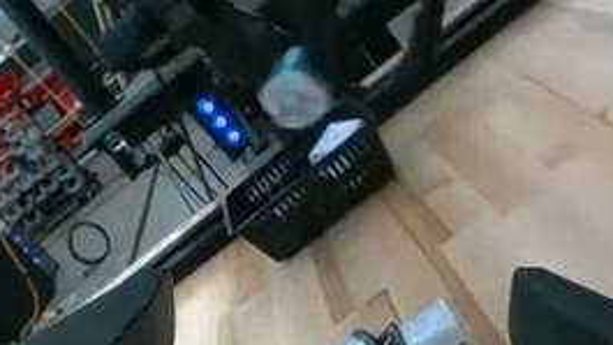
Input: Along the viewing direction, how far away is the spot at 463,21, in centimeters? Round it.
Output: 77
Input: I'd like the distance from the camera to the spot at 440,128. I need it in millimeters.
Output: 650
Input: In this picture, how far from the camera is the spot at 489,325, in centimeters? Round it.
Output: 40
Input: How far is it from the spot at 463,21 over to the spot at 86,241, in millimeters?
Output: 3732
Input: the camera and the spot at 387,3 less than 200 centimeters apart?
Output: yes
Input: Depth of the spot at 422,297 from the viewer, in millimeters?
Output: 459
